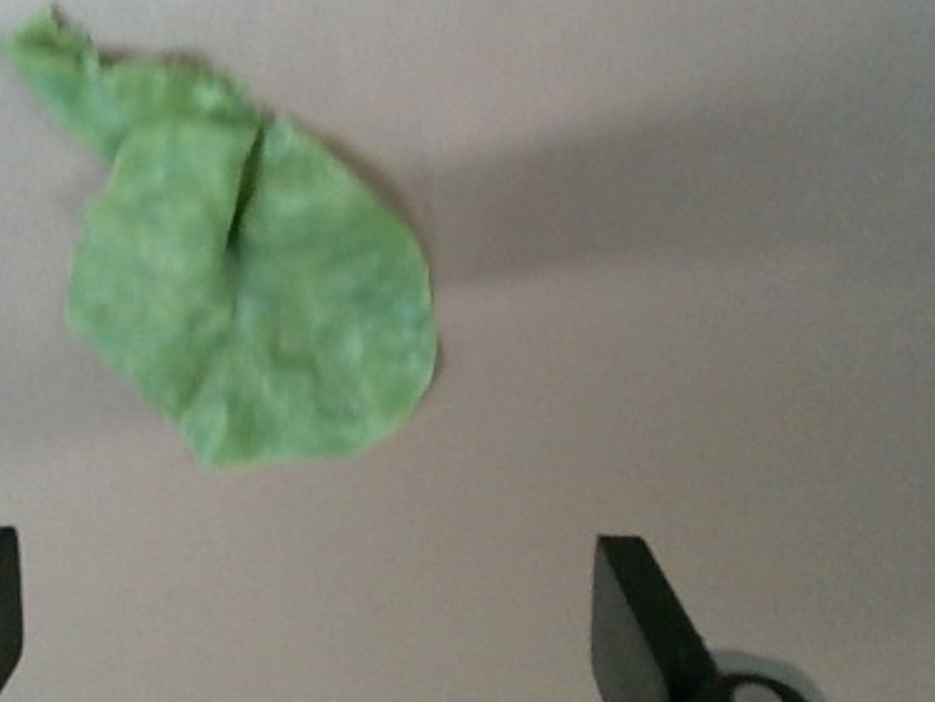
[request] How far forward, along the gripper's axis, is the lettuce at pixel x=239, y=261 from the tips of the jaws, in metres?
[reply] 0.114
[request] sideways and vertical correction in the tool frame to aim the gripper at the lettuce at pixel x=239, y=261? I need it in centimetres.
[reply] 2.7 left and 4.0 up
